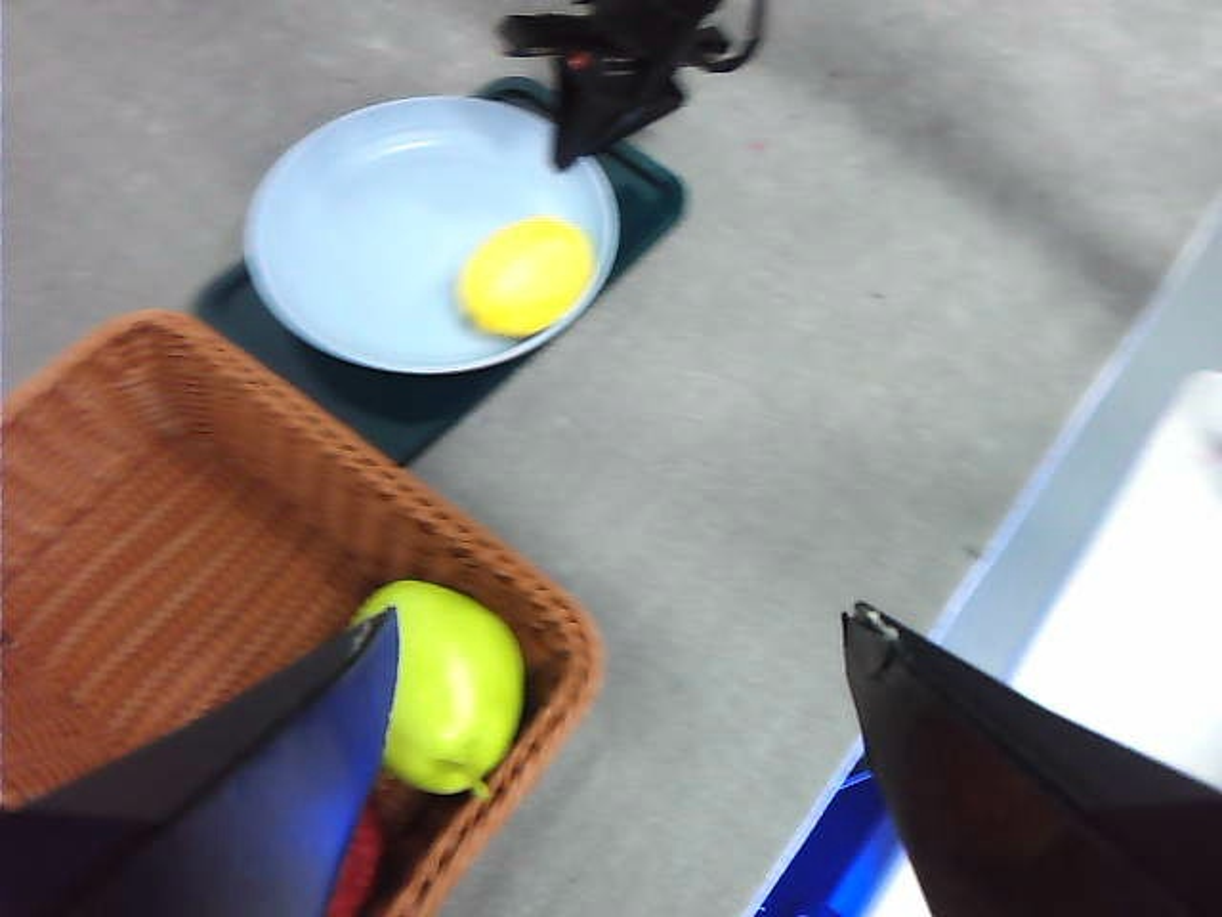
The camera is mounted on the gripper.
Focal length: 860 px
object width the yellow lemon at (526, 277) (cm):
8.0
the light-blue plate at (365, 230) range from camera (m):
0.523
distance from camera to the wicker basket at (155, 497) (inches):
17.2
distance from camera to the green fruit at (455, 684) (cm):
32.4
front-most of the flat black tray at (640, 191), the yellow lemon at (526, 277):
yellow lemon
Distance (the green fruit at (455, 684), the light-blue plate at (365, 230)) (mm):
312
